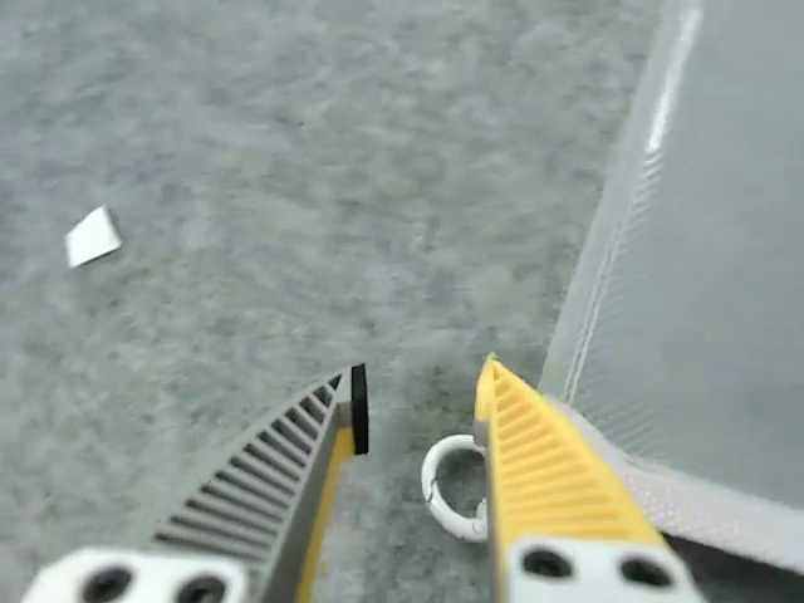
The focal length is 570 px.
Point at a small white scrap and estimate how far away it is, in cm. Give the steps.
Position in the image: (93, 238)
Endpoints: (67, 246), (112, 226)
Size in pixels = √((112 - 67)² + (246 - 226)²) = 49 px
True size ≈ 1.4 cm
Distance from the camera = focal length × true size / size in pixels = 570 × 1.4 / 49 = 16.3 cm
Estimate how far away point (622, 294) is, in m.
0.134
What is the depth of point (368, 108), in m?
0.148
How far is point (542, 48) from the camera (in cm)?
14.3
